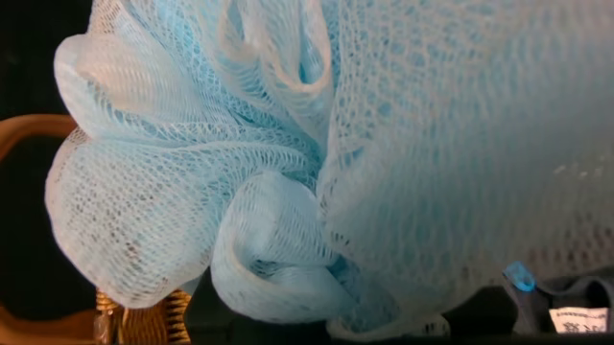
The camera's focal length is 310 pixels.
From where this photo was taken, how far away is the surface at (525,316) in cm? Answer: roughly 20.2 cm
Estimate, in the real 3D scene, the distance from the surface at (525,316) to the surface at (153,324). (Unit: cm) Answer: roughly 23.9 cm
Camera distance of the surface at (528,316) in cm? Answer: roughly 20.1 cm
